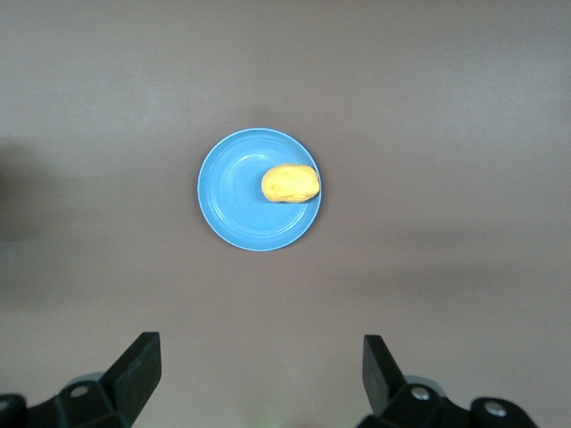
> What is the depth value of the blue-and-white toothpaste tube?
I'd need a view that shows the blue-and-white toothpaste tube, and this one doesn't.
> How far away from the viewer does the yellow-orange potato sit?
approximately 20.9 inches
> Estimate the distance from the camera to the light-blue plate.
approximately 22.7 inches
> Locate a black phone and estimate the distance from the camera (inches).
The camera can't see the black phone from here.
